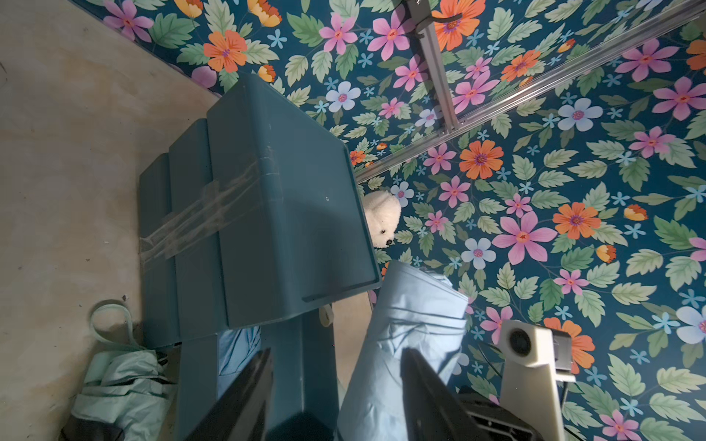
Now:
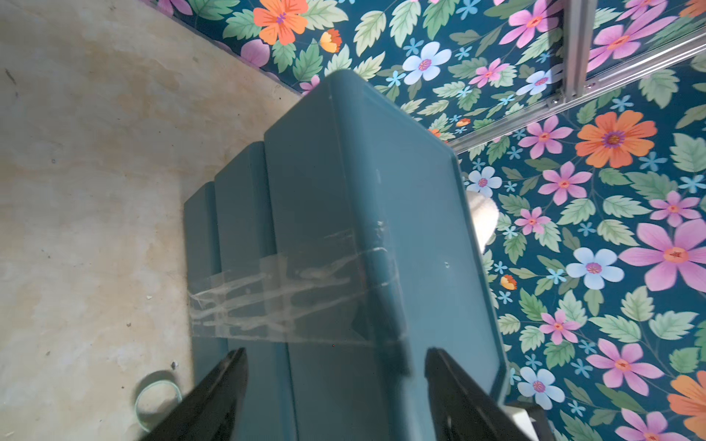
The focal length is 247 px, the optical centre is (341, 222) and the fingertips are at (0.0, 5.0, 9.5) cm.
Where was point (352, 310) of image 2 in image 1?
[253, 192]
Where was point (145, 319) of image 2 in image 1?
[102, 258]
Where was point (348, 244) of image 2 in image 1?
[252, 157]
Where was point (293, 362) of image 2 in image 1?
[222, 244]
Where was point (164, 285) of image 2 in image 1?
[119, 235]
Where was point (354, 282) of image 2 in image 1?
[254, 176]
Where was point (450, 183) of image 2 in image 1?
[340, 159]
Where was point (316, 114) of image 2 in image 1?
[237, 98]
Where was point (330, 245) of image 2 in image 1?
[244, 161]
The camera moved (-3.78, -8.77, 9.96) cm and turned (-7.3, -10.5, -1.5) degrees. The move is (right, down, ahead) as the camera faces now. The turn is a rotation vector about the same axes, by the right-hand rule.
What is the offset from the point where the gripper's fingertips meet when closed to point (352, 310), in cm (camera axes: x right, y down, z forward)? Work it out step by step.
Same point in image 1: (253, 192)
Lens distortion: small
Without the rotation = (253, 192) rotated by (7.3, 10.5, 1.5) degrees = (301, 160)
Shift in y = 160 − 310 = -150 px
Pixels from centre = 160 − 222 = -62 px
Depth = (focal length × move down − pixels from centre × move ahead) / shift = (247 × (-8.77) − (-62) × 9.96) / (-150) = (-2166.19 − (-617.52)) / (-150) = -1548.67 / (-150) = 10.3 cm
Right of the camera ≈ 0.5 cm
Down from the camera ≈ 3.4 cm
From the fingertips = (right, down, depth) − fingertips = (0.5, 3.4, 10.3) − (0.0, 5.0, 9.5) = (0.5, -1.6, 0.8) cm
Between the fingers? maybe
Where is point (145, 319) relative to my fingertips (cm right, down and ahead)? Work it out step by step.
Same point in image 1: (102, 258)
Lens distortion: small
Without the rotation = (102, 258) rotated by (7.3, 10.5, 1.5) degrees = (178, 219)
Shift in y = 219 − 319 = -100 px
Pixels from centre = 219 − 222 = -3 px
Depth = (focal length × move down − pixels from centre × move ahead) / shift = (247 × (-8.77) − (-3) × 9.96) / (-100) = (-2166.19 − (-29.88)) / (-100) = -2136.31 / (-100) = 21.4 cm
Right of the camera ≈ -17.0 cm
Down from the camera ≈ 7.9 cm
From the fingertips = (right, down, depth) − fingertips = (-17.0, 7.9, 21.4) − (0.0, 5.0, 9.5) = (-17.0, 2.9, 11.9) cm
Between the fingers? no
